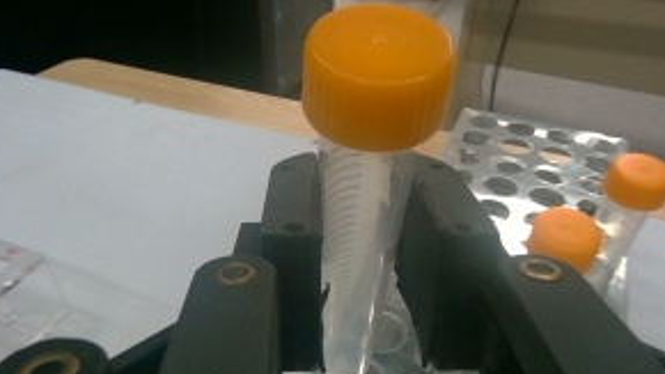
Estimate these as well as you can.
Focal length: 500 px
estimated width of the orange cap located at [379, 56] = 0.018 m
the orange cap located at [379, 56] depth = 0.060 m
